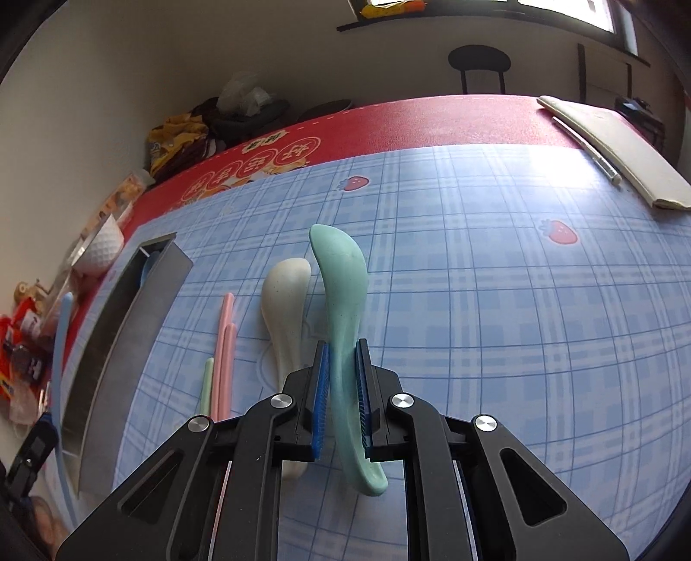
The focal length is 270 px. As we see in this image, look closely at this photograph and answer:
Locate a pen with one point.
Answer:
(593, 155)

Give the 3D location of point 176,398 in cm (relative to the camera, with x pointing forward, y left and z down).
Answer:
(15.9, 12.2, 8.4)

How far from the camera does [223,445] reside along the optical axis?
62 millimetres

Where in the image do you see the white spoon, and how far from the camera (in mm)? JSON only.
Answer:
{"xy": [285, 302], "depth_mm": 160}

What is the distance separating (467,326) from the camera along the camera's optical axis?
128mm

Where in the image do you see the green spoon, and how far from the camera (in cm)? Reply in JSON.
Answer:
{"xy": [341, 285], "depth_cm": 12.7}

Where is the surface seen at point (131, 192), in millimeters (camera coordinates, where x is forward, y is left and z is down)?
(619, 672, -304)

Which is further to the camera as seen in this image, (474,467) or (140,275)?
(140,275)

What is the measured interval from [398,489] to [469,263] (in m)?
0.130

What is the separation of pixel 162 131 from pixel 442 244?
3.743 ft

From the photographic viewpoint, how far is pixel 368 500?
9.2cm

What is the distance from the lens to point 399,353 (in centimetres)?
13.2

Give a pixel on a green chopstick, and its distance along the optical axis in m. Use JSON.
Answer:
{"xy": [206, 384], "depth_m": 0.150}

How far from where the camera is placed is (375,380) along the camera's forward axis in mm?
88

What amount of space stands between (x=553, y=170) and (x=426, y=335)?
0.667ft

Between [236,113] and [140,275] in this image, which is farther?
[236,113]

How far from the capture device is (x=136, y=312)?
0.184 metres

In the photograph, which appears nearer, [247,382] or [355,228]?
[247,382]

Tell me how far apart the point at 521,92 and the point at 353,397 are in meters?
1.273

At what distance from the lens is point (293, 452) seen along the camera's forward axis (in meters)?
0.062

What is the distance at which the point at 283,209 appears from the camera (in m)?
0.250
